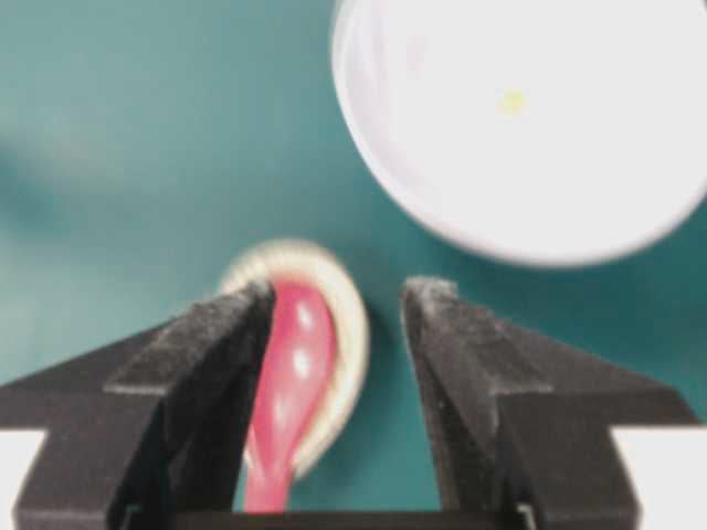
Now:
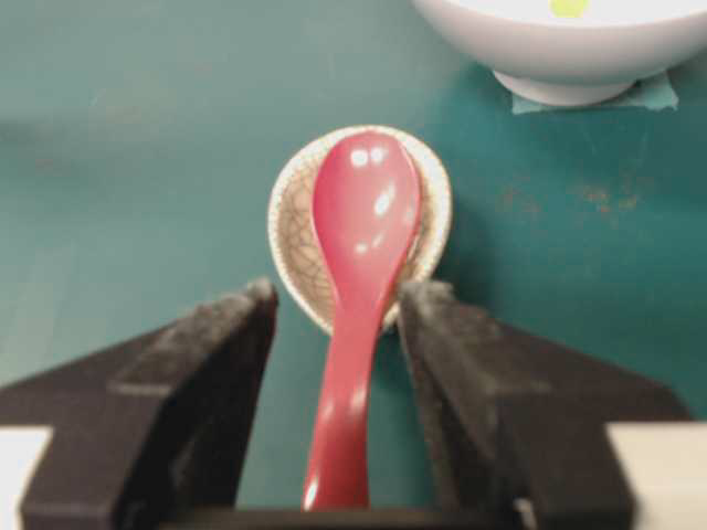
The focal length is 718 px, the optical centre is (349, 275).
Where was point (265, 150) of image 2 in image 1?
[212, 209]
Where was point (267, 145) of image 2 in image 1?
[215, 202]
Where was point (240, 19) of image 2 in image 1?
[199, 22]
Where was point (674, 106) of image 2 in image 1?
hidden
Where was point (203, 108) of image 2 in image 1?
[156, 142]
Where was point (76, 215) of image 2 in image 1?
[34, 255]
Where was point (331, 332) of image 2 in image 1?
[250, 457]
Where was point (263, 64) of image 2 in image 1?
[218, 94]
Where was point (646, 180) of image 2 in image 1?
[535, 308]
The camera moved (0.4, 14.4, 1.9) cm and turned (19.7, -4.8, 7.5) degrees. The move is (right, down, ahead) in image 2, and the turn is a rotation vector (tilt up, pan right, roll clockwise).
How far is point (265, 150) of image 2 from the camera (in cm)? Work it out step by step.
In image 1: (212, 209)
Lens distortion: small
Without the rotation = (212, 209) rotated by (-19.7, 4.8, -7.5) degrees = (280, 474)
Parallax in y = 474 - 150 = 324 px
Pixels from centre = 474 - 275 = 199 px
Depth = (focal length * move down - pixels from centre * move ahead) / parallax = (718 * 14.4 - 199 * 1.9) / 324 = (10339.2 - 378.1) / 324 = 9961.1 / 324 = 30.7 cm
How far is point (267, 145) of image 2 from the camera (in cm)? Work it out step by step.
In image 1: (215, 202)
Lens distortion: small
Without the rotation = (215, 202) rotated by (-19.7, 4.8, -7.5) degrees = (282, 466)
Parallax in y = 466 - 145 = 321 px
Pixels from centre = 466 - 275 = 191 px
Depth = (focal length * move down - pixels from centre * move ahead) / parallax = (718 * 14.4 - 191 * 1.9) / 321 = (10339.2 - 362.9) / 321 = 9976.3 / 321 = 31.1 cm
